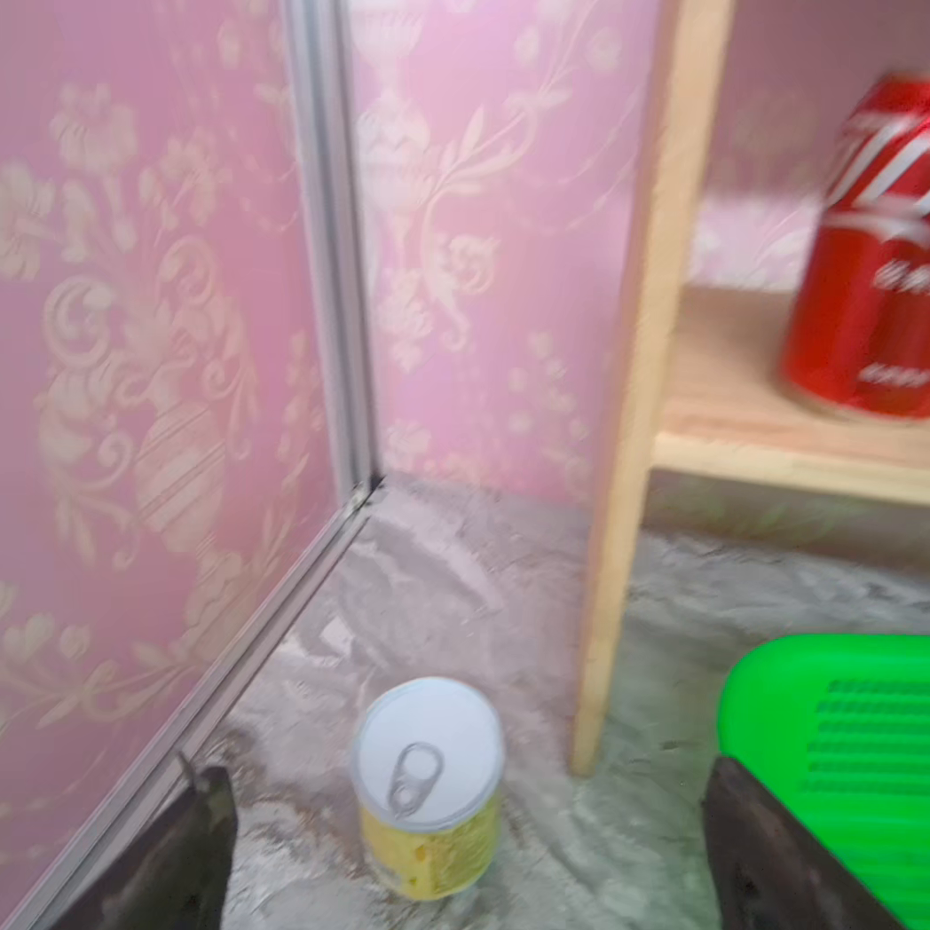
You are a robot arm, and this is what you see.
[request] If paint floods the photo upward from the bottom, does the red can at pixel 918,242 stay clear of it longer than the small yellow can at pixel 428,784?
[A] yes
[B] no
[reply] A
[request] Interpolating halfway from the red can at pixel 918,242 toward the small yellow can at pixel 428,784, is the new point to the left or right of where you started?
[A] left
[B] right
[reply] A
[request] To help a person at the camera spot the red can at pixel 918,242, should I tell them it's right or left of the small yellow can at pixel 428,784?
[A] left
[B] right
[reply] B
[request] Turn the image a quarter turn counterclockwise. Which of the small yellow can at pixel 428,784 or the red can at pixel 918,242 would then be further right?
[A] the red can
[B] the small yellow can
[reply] B
